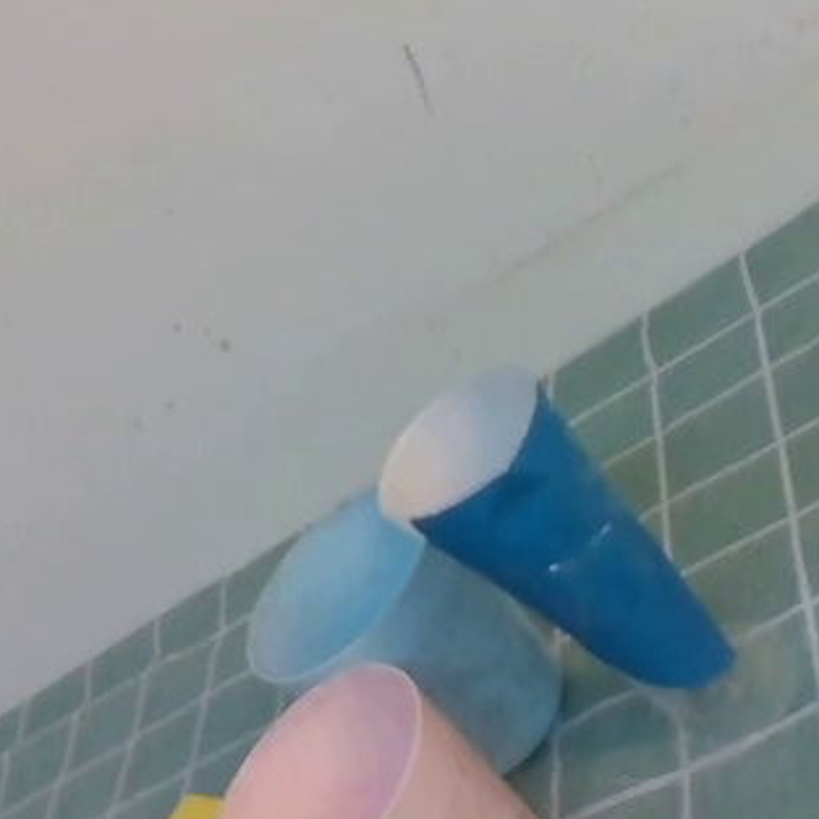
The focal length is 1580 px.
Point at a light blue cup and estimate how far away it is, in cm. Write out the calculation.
Pixel: (362, 592)
Edge pixels: (282, 560), (533, 748)
Span in the image = sqrt((533 - 282)^2 + (748 - 560)^2) = 314 px
Actual span ≈ 10.7 cm
Distance = focal length * actual span / span in the image = 1580 * 10.7 / 314 = 53.8 cm
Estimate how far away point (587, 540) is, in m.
0.420
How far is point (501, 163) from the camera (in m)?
0.613
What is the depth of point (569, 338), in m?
0.665
